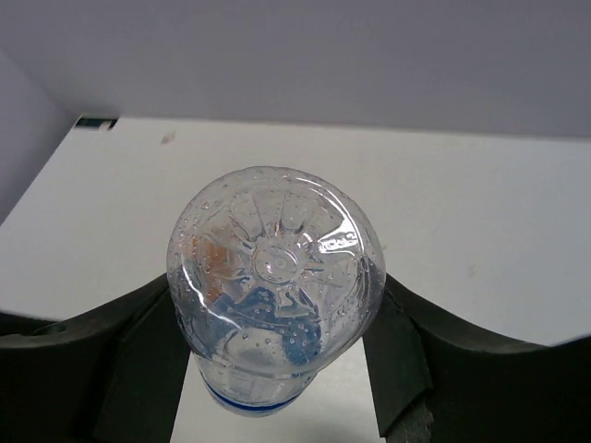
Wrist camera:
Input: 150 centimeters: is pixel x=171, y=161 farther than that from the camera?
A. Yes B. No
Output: B
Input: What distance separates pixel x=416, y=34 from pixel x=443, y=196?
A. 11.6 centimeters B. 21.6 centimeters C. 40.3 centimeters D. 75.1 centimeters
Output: B
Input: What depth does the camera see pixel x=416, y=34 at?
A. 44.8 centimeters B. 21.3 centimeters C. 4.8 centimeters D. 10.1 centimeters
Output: A
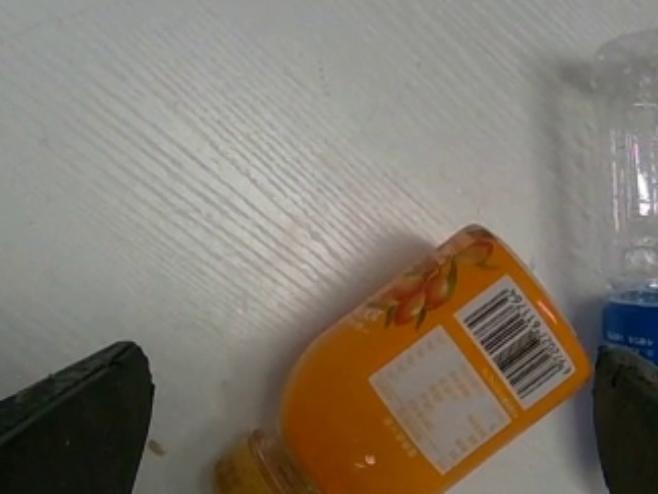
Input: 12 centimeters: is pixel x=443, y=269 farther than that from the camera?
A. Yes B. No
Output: A
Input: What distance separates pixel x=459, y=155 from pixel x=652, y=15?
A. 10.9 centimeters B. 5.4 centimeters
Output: A
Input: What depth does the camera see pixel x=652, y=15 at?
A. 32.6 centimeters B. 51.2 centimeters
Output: A
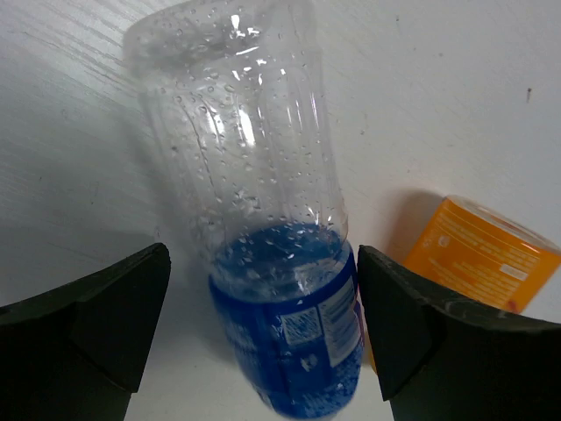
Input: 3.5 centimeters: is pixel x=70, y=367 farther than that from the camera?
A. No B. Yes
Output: B
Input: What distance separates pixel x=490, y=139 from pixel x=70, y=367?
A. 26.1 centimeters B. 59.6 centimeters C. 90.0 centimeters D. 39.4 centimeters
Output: A
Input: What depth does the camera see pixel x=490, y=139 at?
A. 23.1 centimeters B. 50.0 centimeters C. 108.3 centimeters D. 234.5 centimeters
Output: A
